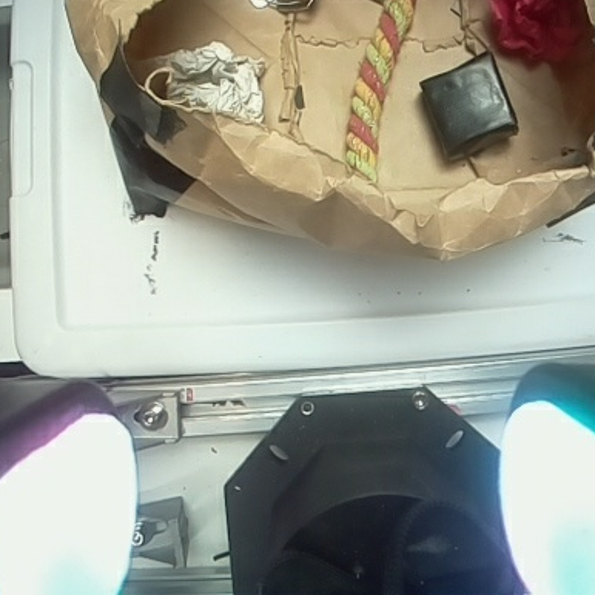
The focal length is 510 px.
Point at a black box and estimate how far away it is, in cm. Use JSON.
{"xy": [469, 104], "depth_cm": 26.3}
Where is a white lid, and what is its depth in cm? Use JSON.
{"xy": [342, 295], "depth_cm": 28.2}
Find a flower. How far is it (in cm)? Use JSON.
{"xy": [538, 6], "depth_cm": 25.1}
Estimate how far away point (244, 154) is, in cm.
18.3
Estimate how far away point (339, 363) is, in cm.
27.9
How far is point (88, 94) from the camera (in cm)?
29.6
